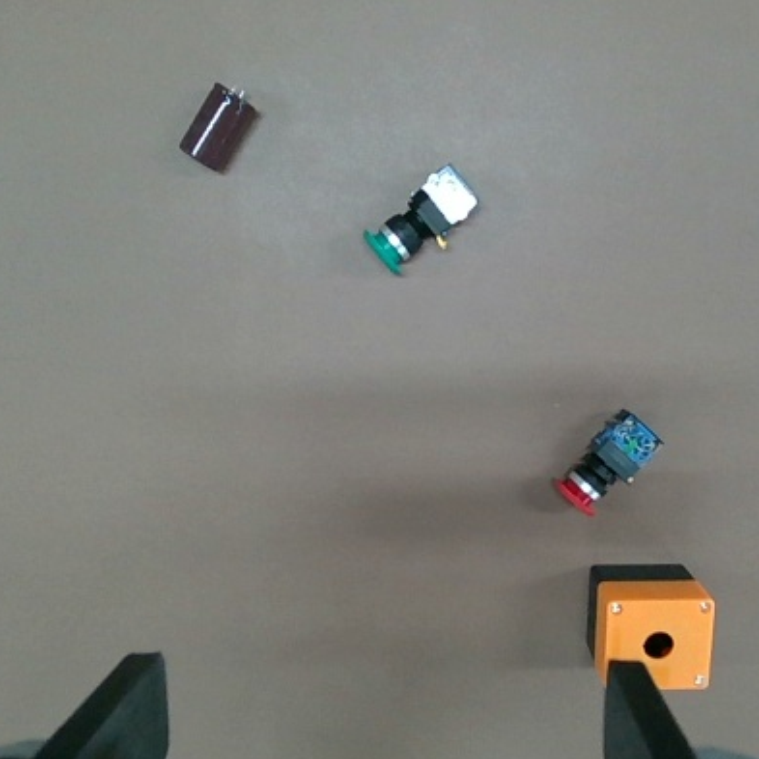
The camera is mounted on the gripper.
my fingertips and the orange box at (x=653, y=626), less than 900 millimeters apart? Return a boolean.

True

distance left right from fingers to the red-capped button at (x=601, y=468) (mm)?

Right by 132 millimeters

In the end effector's frame, where vertically is the green-capped button at (x=420, y=221) compared with the gripper's line of pointing (mm)?

Up by 142 millimeters

How far does the hand have to reach forward to get level with the red-capped button at (x=601, y=468) (mm)?

383 millimeters

